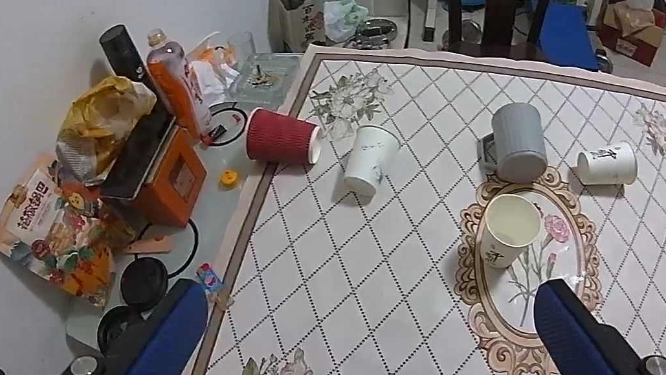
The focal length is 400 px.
**Question:** Taking the white paper cup at [510, 218] as the fixed target, in which direction, right or left, must the red ribbed cup at [284, 139] travel within the frame?
**Answer:** right

**Question:** Horizontally speaking, does the oval floral medallion need to move left or right to be in the middle of the image?
**Answer:** left

**Question:** Is the red ribbed cup at [284, 139] too wide for the fingers, given they open to 50mm?
**Answer:** yes

**Question:** With respect to the picture, does the white paper cup at [510, 218] head down or up to reach the red ribbed cup at [284, 139]?
**Answer:** up

**Question:** With respect to the image's vertical axis, is the oval floral medallion displaced down or up from the red ribbed cup at [284, 139]?
**Answer:** down

